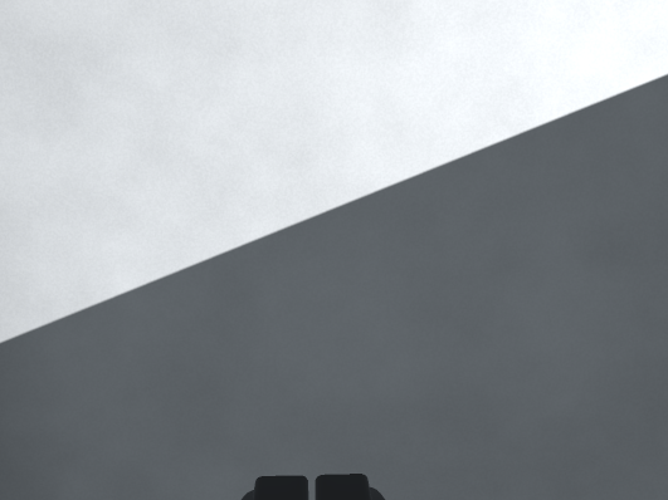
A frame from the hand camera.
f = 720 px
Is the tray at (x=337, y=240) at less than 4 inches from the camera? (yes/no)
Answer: no
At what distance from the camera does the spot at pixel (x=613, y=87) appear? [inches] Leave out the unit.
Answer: 8.7
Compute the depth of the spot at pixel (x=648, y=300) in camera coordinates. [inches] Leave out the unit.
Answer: 9.1
